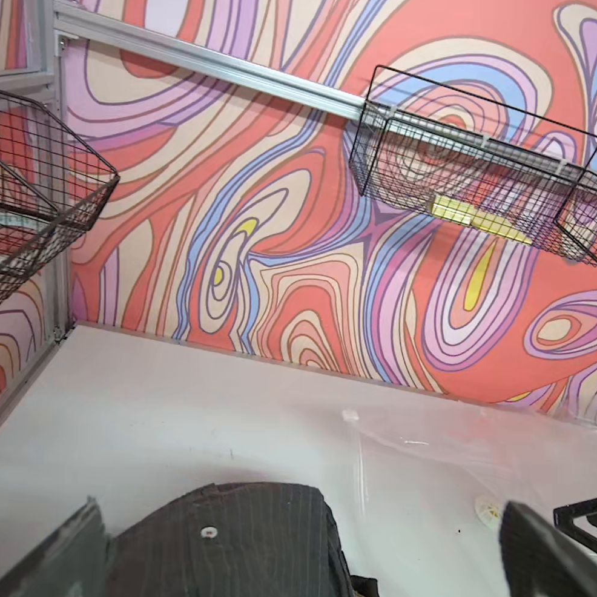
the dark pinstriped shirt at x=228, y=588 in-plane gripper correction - left by 5cm, down by 17cm
